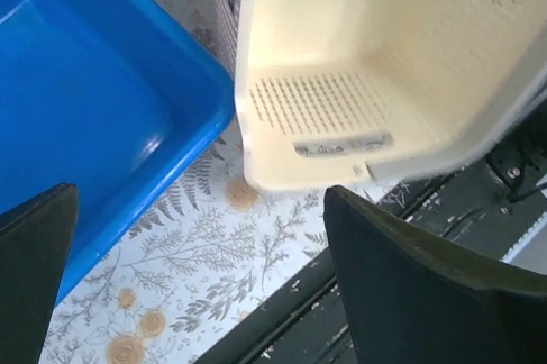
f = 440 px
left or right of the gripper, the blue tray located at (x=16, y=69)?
left
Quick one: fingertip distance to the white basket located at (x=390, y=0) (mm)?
402
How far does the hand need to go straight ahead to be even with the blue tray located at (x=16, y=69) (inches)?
11.8
